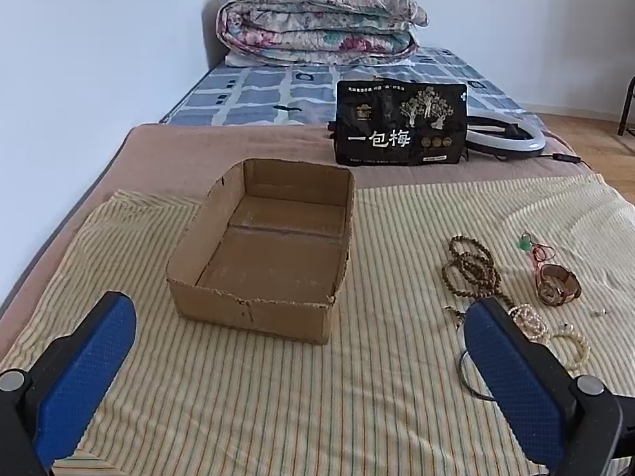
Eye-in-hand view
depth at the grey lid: not in frame
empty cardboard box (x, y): (269, 256)
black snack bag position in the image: (401, 124)
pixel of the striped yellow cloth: (295, 398)
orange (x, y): can't see any orange
